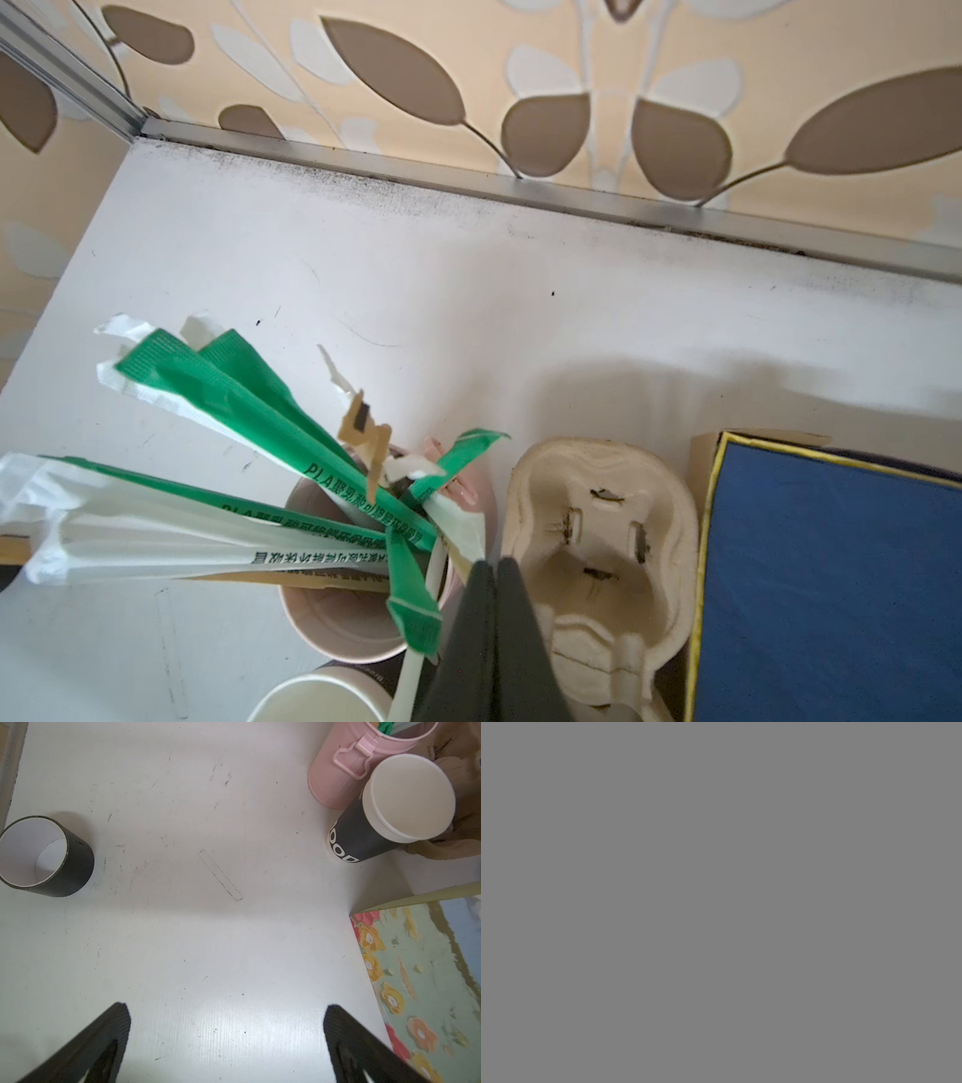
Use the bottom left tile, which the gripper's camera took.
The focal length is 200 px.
<question>Quick one: lateral offset from the jaws to the open paper bag @ (439,972)? I need it in meters. No need to be exact.</question>
<answer>right by 0.20</answer>
<question>I'd like the distance from the camera to the open paper bag @ (439,972). I need it in meters. No need to be exact. Digits only.</question>
<answer>0.19</answer>
